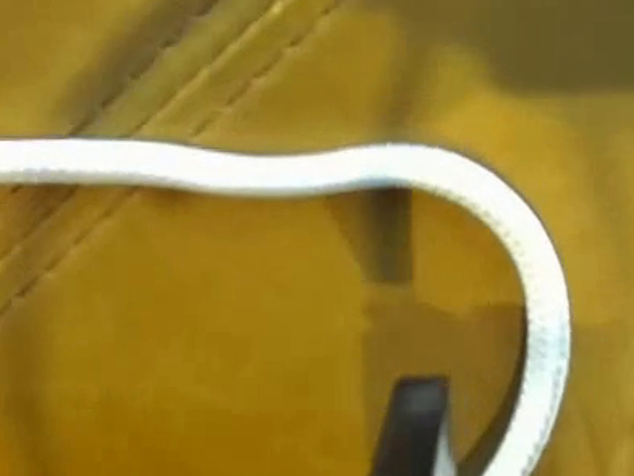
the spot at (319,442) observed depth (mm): 203
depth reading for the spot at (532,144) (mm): 179
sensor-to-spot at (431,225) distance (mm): 187
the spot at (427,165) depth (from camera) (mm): 181
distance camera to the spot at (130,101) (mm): 185
